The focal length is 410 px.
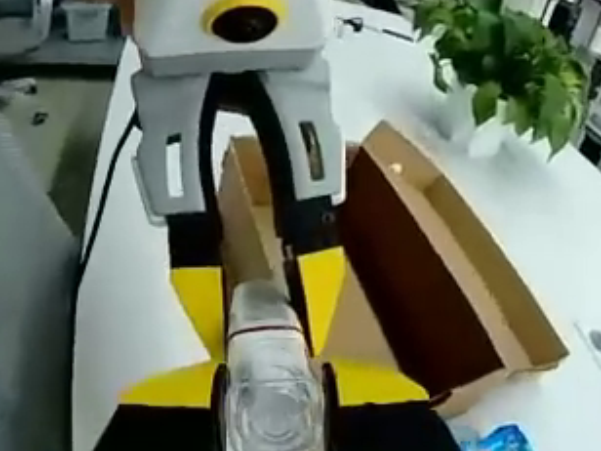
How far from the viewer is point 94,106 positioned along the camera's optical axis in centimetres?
188.2

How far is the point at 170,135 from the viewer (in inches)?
6.32

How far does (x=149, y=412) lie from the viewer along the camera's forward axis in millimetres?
81

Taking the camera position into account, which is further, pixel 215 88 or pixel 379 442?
pixel 215 88

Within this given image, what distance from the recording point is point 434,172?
1.742 feet

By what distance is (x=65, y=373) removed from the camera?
0.956 feet

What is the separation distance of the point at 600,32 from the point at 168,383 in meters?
6.581

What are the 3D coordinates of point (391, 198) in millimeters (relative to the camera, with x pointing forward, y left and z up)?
(402, -90, 26)

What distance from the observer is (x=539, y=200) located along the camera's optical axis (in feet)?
2.213

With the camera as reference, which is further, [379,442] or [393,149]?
[393,149]

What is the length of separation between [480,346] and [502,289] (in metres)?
0.169

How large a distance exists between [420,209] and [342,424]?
0.447m

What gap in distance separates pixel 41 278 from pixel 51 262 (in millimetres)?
20

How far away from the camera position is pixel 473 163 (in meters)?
0.707

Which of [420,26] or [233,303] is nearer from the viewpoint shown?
[233,303]

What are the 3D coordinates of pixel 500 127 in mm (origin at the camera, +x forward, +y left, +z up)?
(706, -386, 178)

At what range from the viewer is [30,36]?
4.607 ft
